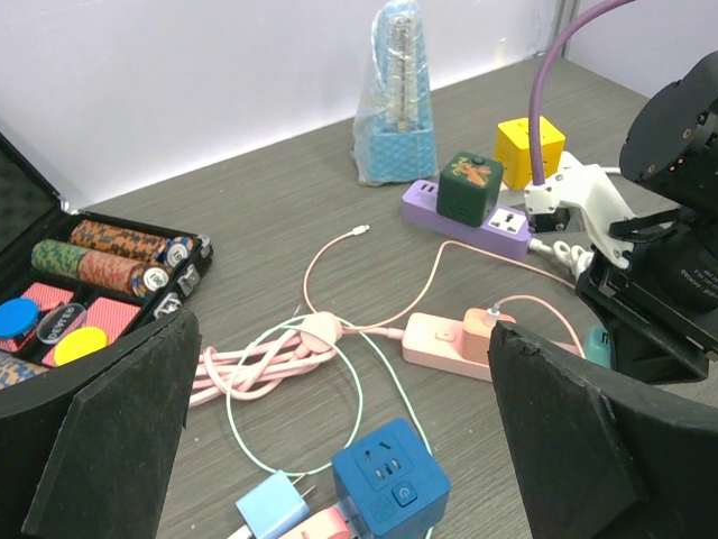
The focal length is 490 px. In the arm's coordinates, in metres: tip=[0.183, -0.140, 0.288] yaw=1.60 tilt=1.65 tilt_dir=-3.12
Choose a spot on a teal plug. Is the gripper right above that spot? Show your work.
Teal plug: pixel (597, 347)
Going straight down, the gripper lands: below the image
Error right in the image ≈ 0.183 m
Error up in the image ≈ 0.135 m
Image right, in the arm's axes = (cos(yaw), sin(yaw)) = (cos(1.60), sin(1.60)) = (-0.029, 1.000)
Image up, in the arm's axes = (-sin(yaw), cos(yaw)) = (-1.000, -0.029)
Move = error right × image right + error up × image up = 0.183 × (-0.029, 1.000) + 0.135 × (-1.000, -0.029) = (-0.140, 0.179) m
Goal = tip + move = (0.183, -0.140) + (-0.140, 0.179) = (0.043, 0.039) m
Distance to move = √((-0.140)² + 0.179²) = 0.227 m
Lined up (within 0.02 m)? 0.227 ≥ 0.02, so no
